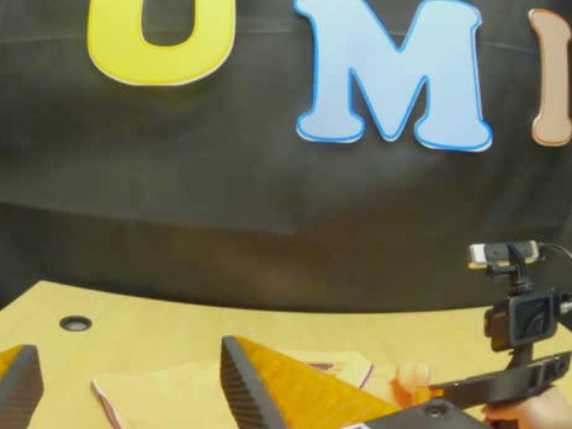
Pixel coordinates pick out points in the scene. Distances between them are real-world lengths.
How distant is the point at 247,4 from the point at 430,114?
1.447 feet

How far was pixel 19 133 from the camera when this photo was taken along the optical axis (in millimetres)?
693

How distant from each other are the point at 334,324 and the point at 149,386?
0.394 m

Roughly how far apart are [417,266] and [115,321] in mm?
618

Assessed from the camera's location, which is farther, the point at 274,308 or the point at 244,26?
the point at 274,308

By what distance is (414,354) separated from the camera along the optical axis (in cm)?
68.2

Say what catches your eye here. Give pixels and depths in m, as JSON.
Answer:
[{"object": "sleeve", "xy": [142, 408], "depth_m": 0.454}]

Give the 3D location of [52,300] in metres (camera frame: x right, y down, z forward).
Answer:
(-0.449, 0.211, 0.674)

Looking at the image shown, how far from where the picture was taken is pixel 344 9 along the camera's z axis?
2.251ft

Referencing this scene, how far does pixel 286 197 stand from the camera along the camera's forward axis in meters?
0.755

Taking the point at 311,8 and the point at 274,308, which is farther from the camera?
the point at 274,308

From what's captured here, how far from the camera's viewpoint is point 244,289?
2.571 ft

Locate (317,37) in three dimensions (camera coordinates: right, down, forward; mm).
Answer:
(86, -373, 696)

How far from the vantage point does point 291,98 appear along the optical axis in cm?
72.9

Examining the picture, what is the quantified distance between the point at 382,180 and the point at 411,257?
0.193 metres

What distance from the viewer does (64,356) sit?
516 mm

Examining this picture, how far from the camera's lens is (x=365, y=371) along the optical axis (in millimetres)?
612
